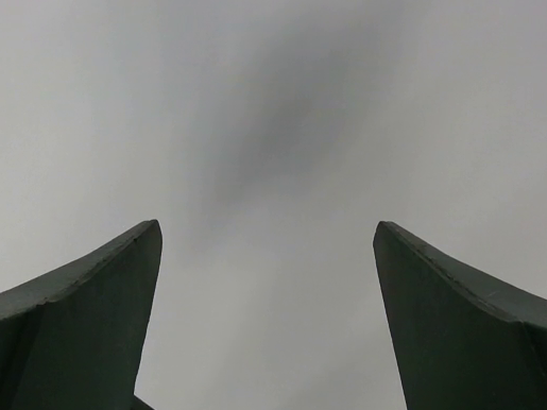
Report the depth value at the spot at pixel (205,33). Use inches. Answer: 10.0 in.
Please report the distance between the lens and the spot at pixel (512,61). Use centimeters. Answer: 27.2 cm.
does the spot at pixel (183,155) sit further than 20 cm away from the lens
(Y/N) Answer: Y.
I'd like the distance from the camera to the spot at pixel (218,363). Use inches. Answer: 11.1 in.
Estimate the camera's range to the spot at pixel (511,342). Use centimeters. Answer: 6.7 cm.
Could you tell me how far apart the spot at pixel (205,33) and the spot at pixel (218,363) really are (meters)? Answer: 0.215 m.
